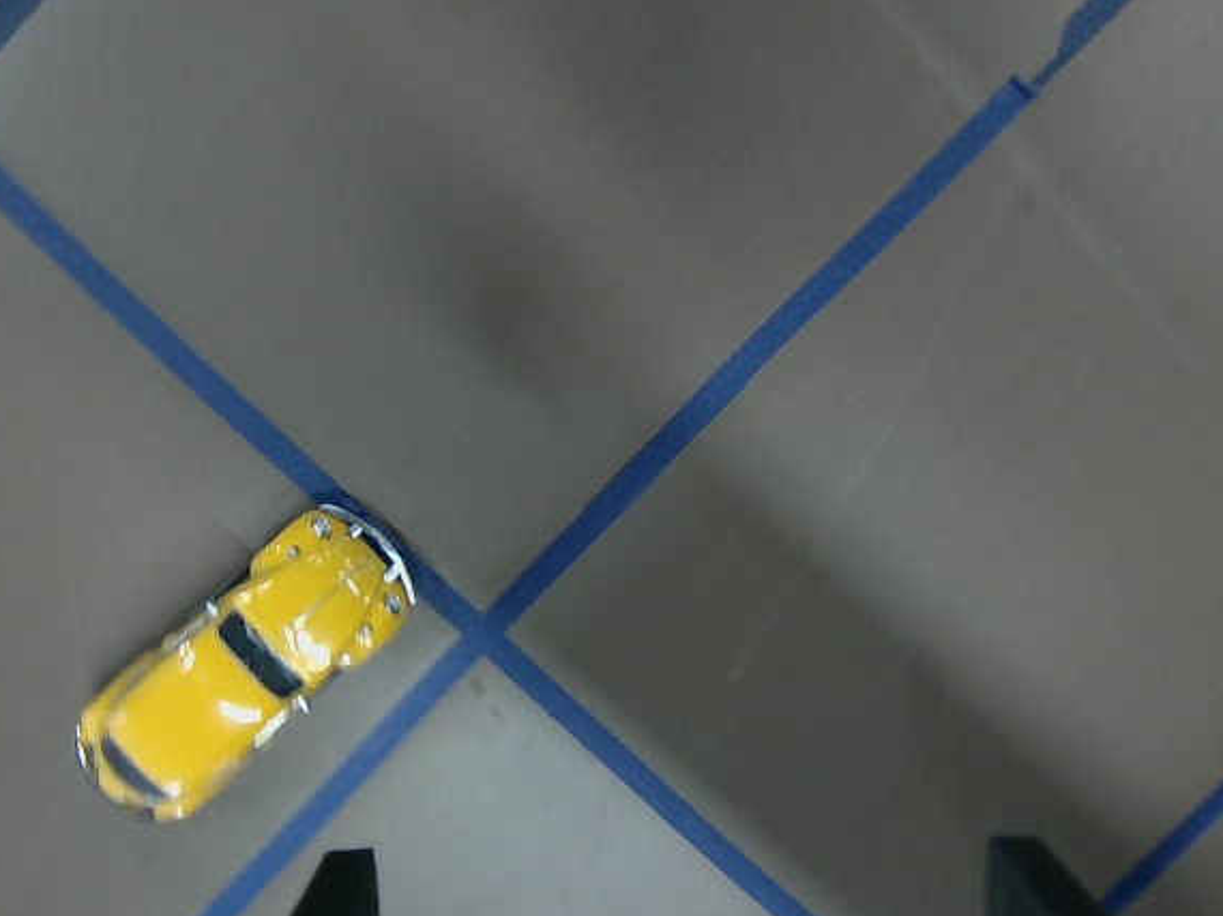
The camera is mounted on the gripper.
From one end to the other, the car is roughly 11.8 cm.
The width of the car is 4.1 cm.
